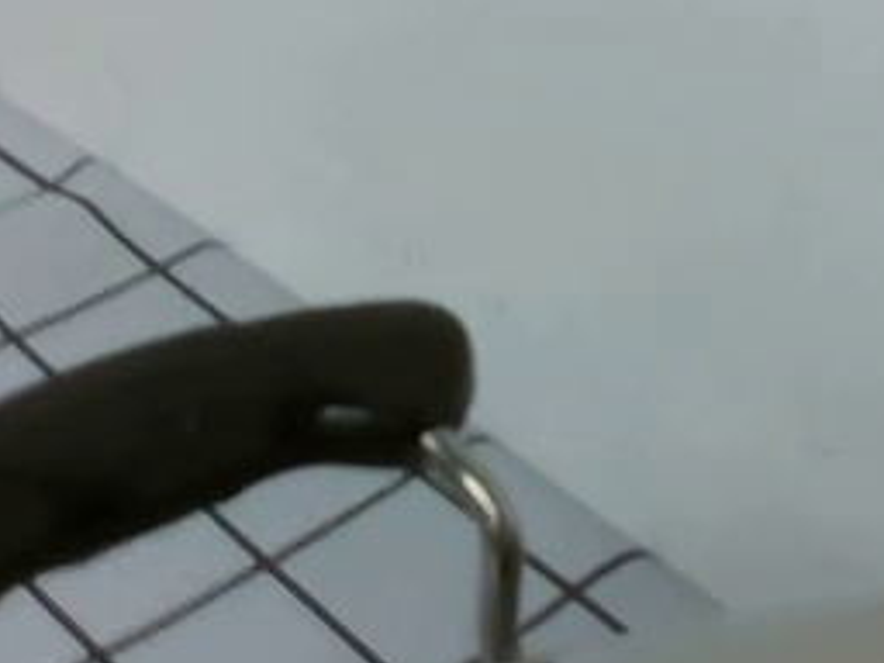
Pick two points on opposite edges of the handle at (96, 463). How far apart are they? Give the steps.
Actual size: about 1.8 cm
Edges: (61, 379), (129, 538)
Size in the image = sqrt((129 - 61)^2 + (538 - 379)^2) = 173 px
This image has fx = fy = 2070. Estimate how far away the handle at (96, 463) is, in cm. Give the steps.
Depth = focal length * actual size / size in the image = 2070 * 1.8 / 173 = 21.5 cm
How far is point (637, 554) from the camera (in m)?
0.422
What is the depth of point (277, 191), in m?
0.484
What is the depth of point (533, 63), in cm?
39.1
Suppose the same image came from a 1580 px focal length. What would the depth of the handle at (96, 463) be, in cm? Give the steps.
Depth = focal length * actual size / size in the image = 1580 * 1.8 / 173 = 16.4 cm
